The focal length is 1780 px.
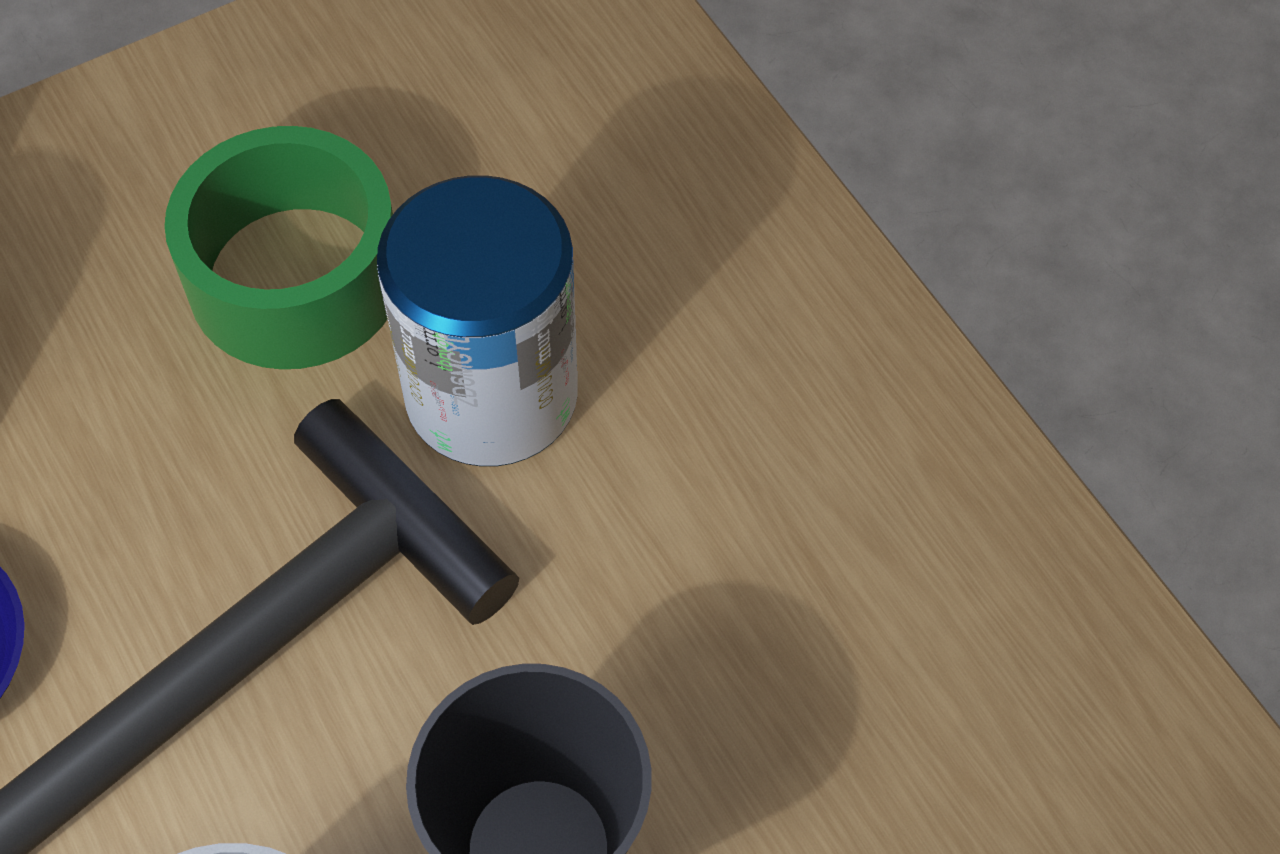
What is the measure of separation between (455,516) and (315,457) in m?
0.065

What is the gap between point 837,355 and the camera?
30.56 inches

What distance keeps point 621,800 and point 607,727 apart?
3.2cm

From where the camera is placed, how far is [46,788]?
65.1cm

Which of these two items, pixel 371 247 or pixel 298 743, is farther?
pixel 371 247

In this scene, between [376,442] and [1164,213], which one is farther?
[1164,213]

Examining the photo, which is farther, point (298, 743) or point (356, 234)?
point (356, 234)

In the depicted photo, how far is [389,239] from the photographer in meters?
0.670

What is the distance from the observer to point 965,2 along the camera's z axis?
188.0 cm

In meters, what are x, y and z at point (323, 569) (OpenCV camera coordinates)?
(-0.124, 0.056, 0.696)

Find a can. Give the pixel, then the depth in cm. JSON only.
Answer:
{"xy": [482, 317], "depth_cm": 65.3}

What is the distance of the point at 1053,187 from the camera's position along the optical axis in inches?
69.38

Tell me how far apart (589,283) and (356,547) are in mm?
170

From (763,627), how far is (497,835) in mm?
134

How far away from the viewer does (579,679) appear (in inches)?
24.00

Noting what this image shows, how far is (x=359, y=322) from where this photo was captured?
761mm

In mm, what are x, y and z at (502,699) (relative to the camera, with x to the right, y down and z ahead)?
(-48, 95, 623)

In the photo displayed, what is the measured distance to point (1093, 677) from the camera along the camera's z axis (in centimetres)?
70.4
